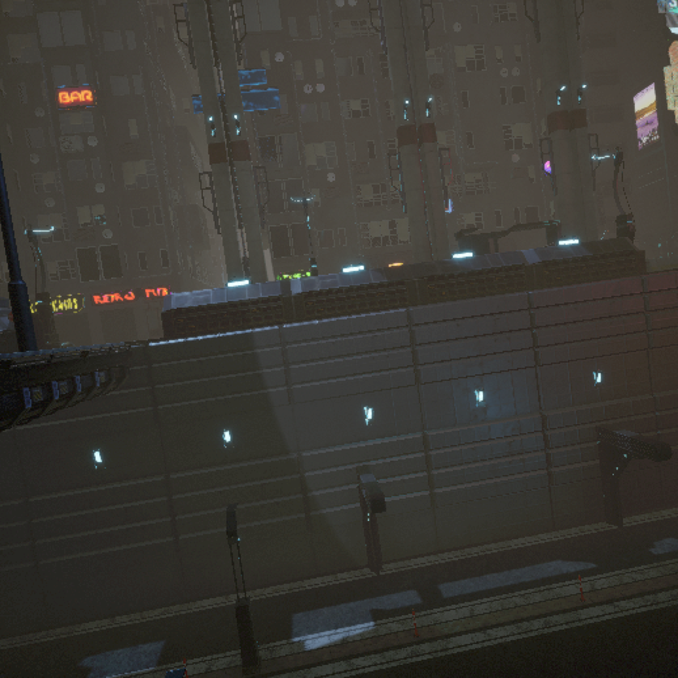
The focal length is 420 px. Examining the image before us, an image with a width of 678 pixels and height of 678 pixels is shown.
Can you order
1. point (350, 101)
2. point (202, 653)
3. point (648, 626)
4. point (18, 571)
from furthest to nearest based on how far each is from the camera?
1. point (350, 101)
2. point (18, 571)
3. point (202, 653)
4. point (648, 626)

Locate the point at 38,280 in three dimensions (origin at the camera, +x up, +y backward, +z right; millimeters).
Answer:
(3929, -28131, -20284)

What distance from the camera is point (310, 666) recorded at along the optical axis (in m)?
14.6

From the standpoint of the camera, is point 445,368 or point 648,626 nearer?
point 648,626

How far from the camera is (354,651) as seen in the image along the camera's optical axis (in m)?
15.0

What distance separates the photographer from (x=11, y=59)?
27886 millimetres

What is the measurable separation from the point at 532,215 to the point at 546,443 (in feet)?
62.4

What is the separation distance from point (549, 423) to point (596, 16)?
114 feet

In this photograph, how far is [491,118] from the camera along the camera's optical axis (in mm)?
31344

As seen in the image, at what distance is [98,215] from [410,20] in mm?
22437

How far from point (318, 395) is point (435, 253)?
1128 centimetres

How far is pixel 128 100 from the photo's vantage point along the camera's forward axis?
1130 inches

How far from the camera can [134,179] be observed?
29.0m

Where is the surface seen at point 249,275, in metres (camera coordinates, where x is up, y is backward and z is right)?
(3.58, -23.61, -5.07)

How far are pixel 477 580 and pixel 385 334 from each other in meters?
11.3

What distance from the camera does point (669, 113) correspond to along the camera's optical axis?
105 ft

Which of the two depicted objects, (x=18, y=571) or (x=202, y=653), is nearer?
(x=202, y=653)

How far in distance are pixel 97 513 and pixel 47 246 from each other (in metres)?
19.5

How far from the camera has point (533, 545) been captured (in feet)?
65.6

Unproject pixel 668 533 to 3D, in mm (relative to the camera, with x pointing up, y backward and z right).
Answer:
(-9007, -19508, 15243)

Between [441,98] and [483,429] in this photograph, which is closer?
[483,429]

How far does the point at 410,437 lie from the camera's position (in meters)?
19.9

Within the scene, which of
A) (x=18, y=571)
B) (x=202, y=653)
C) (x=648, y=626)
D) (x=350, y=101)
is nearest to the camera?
(x=648, y=626)
